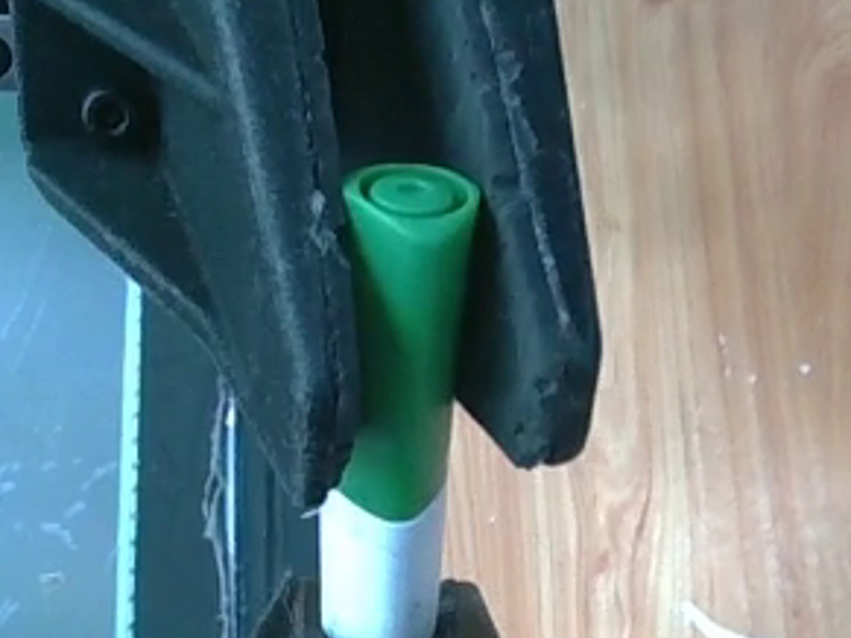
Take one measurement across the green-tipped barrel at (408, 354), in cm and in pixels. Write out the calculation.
True span ≈ 3.2 cm
Endpoints: (406, 519), (412, 165)
Span in the image = √((412 - 406)² + (519 - 165)²) = 354 px
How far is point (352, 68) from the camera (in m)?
0.125
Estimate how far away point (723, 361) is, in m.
0.316
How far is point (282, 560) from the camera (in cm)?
39.8
